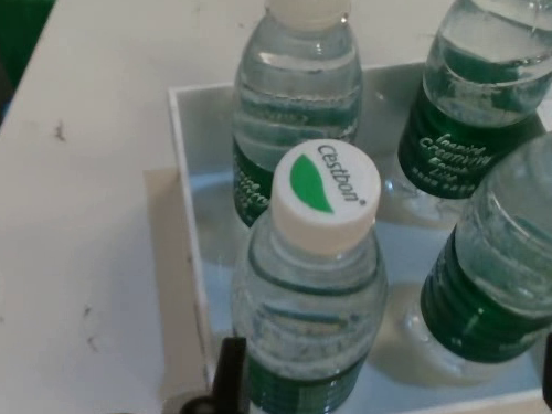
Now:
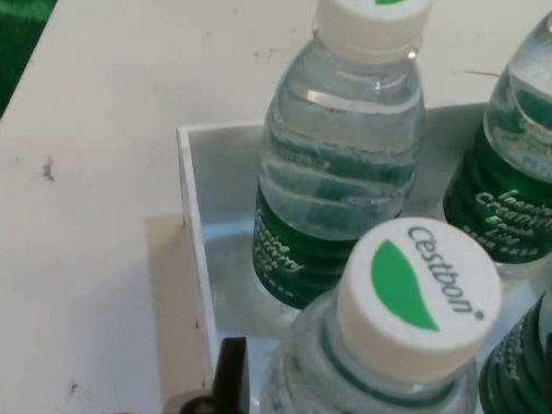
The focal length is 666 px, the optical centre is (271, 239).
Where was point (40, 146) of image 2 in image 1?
[51, 112]
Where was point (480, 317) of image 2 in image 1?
[363, 203]
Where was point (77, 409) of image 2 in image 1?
[92, 327]
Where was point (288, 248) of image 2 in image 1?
[259, 185]
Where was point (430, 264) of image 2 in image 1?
[331, 170]
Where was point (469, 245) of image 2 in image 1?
[362, 157]
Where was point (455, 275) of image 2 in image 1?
[348, 176]
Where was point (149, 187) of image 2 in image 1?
[147, 145]
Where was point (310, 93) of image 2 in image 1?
[266, 57]
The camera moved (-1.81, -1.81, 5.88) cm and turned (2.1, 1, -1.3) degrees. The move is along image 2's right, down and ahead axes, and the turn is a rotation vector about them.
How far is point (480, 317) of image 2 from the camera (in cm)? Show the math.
Same point in image 1: (363, 203)
Lens distortion: small
With the camera's turn undone = (363, 203) rotated by (-2.1, -1, 1.3) degrees = (352, 229)
Shift in x = 352 - 480 = -128 px
Pixels from centre = 352 - 271 = 81 px
Depth = (focal length * move right - pixels from centre * move ahead) / shift = (666 * (-1.81) - 81 * 5.88) / (-128) = (-1205.46 - 476.28) / (-128) = -1681.74 / (-128) = 13.1 cm
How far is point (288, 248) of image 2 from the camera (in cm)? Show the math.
Same point in image 1: (259, 185)
Lens distortion: small
With the camera's turn undone = (259, 185) rotated by (-2.1, -1, 1.3) degrees = (248, 209)
Shift in x = 248 - 288 = -40 px
Pixels from centre = 248 - 271 = -23 px
Depth = (focal length * move right - pixels from centre * move ahead) / shift = (666 * (-1.81) - (-23) * 5.88) / (-40) = (-1205.46 - (-135.24)) / (-40) = -1070.22 / (-40) = 26.8 cm
